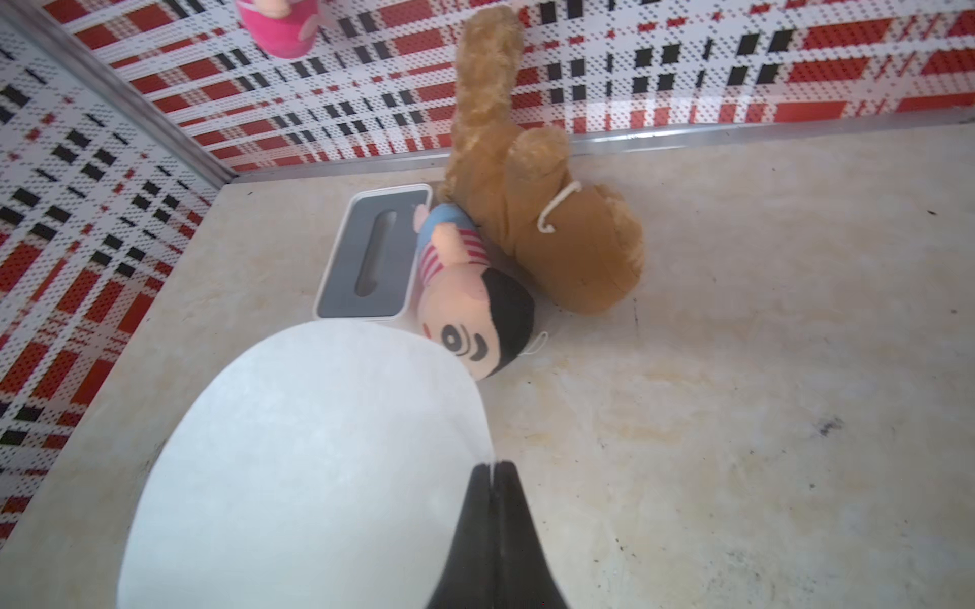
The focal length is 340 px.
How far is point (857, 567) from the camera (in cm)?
24.2
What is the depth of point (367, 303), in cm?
38.5
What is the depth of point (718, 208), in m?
0.391
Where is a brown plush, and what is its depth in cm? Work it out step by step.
Pixel: (506, 170)
Endpoints: (456, 69), (599, 312)
Size in the image = √((599 − 456)² + (312 − 69)²) = 282 px
True size ≈ 27.3 cm
Depth = focal length × true size / size in the image = 340 × 27.3 / 282 = 32.9 cm
